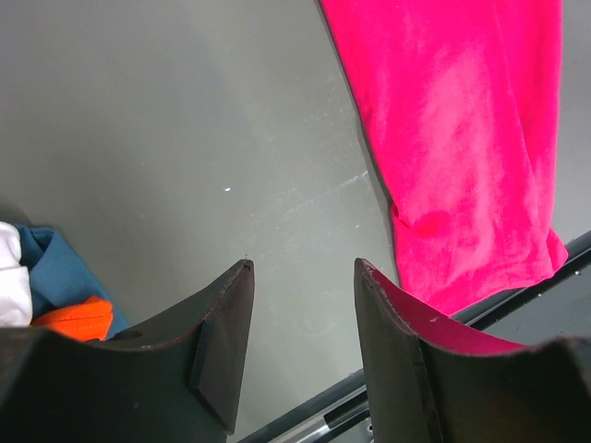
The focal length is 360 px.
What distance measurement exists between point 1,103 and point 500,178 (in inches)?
15.78

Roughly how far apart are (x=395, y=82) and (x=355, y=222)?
0.12 metres

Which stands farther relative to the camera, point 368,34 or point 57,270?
point 368,34

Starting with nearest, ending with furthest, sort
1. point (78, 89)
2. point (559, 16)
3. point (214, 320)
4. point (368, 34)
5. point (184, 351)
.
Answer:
1. point (184, 351)
2. point (214, 320)
3. point (78, 89)
4. point (368, 34)
5. point (559, 16)

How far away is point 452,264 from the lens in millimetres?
346

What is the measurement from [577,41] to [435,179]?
193 millimetres

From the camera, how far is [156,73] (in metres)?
0.26

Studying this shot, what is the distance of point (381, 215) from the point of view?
331 mm

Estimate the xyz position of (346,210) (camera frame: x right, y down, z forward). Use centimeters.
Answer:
(4.1, -1.0, 32.1)

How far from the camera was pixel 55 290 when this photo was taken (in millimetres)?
249

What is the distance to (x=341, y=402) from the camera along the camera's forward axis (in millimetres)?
379

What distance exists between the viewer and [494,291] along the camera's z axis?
360 millimetres

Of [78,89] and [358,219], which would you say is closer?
[78,89]

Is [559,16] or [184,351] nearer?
[184,351]

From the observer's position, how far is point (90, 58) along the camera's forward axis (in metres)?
0.24

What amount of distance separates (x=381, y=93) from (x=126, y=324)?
279 mm

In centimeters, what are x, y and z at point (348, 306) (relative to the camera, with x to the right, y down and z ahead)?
(4.7, 8.2, 34.7)

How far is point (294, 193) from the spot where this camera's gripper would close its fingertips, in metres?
0.16

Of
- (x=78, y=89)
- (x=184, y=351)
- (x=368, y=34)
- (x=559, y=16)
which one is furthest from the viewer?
(x=559, y=16)

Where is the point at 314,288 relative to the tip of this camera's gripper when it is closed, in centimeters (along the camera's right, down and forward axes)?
(1.2, 4.2, 18.4)

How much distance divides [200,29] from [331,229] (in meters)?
0.19

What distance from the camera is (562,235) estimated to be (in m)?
0.39

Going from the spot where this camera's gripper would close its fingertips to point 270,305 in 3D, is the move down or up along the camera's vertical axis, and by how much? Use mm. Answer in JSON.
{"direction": "down", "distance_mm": 57}

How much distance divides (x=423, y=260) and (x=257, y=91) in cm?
21.3

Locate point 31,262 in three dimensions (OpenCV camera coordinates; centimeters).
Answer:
(-18.6, 2.8, 24.7)

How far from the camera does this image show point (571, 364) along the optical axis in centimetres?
3.2

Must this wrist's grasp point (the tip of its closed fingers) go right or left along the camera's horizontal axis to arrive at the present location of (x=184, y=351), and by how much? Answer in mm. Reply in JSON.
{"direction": "left", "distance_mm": 22}
